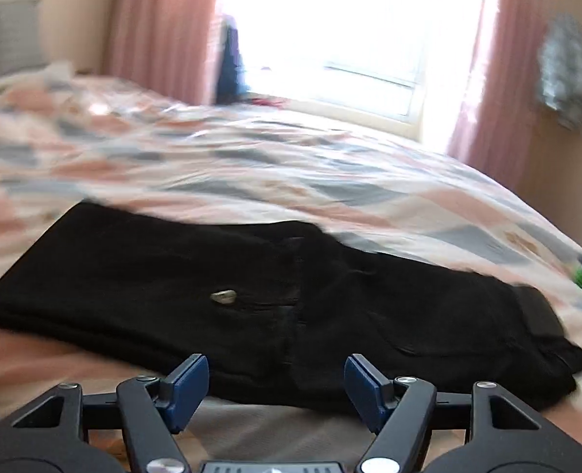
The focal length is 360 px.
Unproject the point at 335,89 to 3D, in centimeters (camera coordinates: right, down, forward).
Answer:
(28.7, -94.8, 220.0)

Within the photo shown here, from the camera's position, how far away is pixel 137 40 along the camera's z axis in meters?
1.52

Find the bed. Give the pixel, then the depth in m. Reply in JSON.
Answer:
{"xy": [229, 169], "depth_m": 0.676}

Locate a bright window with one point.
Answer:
(350, 24)

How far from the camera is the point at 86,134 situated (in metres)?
0.78

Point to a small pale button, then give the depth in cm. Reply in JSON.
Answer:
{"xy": [224, 297], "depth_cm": 28.8}

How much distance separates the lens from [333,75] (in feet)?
7.11

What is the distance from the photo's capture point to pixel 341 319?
0.923 feet

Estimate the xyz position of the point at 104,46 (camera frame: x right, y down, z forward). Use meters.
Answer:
(-0.939, -1.020, 1.530)

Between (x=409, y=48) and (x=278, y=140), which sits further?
(x=409, y=48)

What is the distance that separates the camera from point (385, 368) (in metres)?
0.24

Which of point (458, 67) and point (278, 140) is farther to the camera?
point (458, 67)

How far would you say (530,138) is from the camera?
1.55 m

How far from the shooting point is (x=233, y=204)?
1.654ft

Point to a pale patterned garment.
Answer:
[566, 77]

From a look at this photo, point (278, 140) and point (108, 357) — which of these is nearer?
point (108, 357)

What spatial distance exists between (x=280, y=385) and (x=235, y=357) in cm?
3.6

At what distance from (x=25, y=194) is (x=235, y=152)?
0.47 meters

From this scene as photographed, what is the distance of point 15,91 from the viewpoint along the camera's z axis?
740mm

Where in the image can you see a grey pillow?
(8, 33)

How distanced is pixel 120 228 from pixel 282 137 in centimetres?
77.5

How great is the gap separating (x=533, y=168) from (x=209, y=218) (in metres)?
1.84
